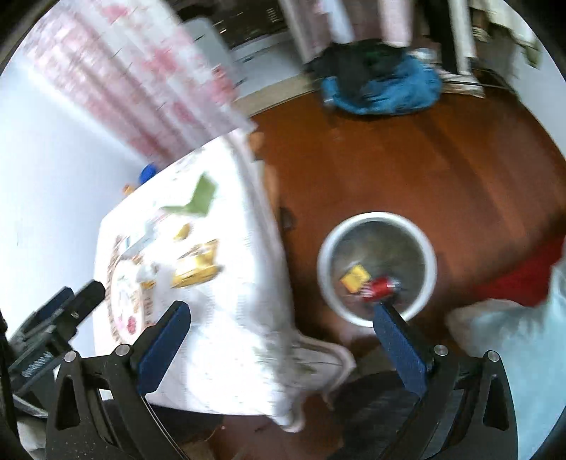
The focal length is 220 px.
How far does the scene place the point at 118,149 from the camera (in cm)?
99.5

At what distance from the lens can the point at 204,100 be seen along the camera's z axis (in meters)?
0.859

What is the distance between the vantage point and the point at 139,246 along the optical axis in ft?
1.403

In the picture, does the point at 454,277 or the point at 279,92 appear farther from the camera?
the point at 279,92

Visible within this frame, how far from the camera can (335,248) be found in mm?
495

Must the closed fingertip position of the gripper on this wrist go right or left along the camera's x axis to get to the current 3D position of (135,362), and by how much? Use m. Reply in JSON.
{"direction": "left", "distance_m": 0.055}

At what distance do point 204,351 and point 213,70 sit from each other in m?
1.088

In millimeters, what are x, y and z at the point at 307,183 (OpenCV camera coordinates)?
(110, -229, 870)

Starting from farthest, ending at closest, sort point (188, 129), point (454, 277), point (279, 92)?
1. point (279, 92)
2. point (188, 129)
3. point (454, 277)

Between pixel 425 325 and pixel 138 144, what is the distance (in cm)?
142.9

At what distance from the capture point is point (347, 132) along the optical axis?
892 mm

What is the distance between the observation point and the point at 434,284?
0.585 metres

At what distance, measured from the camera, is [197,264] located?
0.319 metres

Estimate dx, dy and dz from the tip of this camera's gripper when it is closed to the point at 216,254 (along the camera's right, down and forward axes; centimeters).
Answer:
(-10.9, -1.1, 22.9)

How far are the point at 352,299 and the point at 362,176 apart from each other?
481 mm

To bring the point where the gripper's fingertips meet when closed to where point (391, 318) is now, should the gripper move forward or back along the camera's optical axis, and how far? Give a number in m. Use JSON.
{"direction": "back", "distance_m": 0.042}

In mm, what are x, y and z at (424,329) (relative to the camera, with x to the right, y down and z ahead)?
(467, 290, 553)

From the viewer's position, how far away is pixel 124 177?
1.028 meters

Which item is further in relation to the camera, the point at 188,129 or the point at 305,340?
the point at 188,129

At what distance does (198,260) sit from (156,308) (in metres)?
0.168

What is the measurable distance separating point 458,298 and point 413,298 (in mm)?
355

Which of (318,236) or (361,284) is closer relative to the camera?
(361,284)

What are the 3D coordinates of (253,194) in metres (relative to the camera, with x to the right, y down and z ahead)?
(-0.054, -0.091, 0.432)

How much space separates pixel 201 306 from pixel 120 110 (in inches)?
37.76

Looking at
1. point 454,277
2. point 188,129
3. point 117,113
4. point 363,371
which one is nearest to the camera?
point 363,371

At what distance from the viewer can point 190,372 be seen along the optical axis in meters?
0.303

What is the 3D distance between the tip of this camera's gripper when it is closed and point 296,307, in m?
0.630
